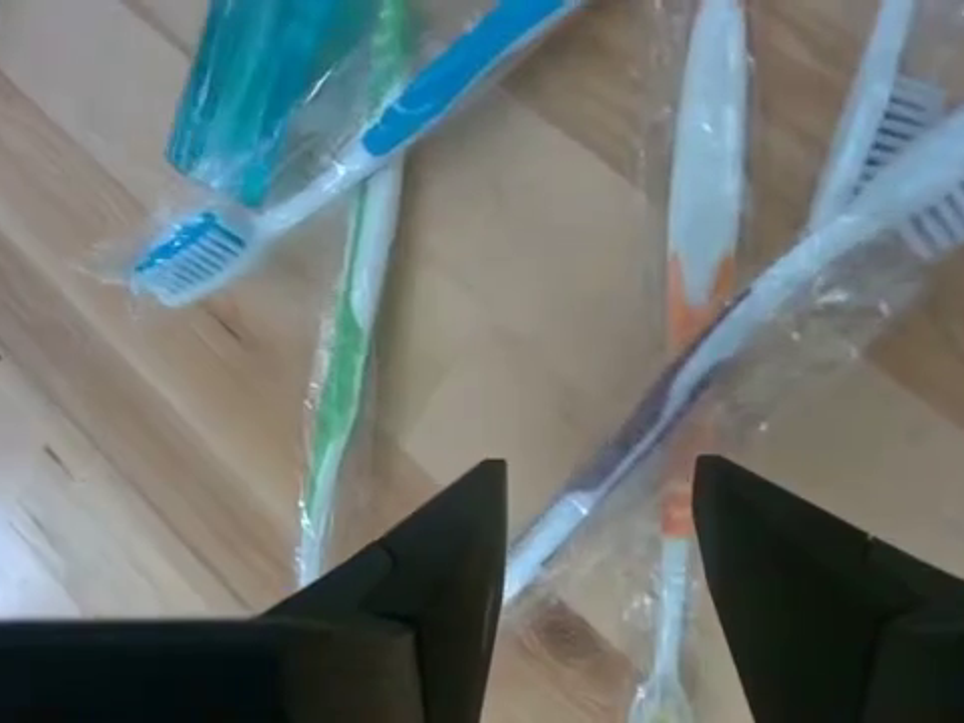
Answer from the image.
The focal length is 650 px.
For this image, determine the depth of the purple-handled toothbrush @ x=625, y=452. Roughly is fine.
13cm

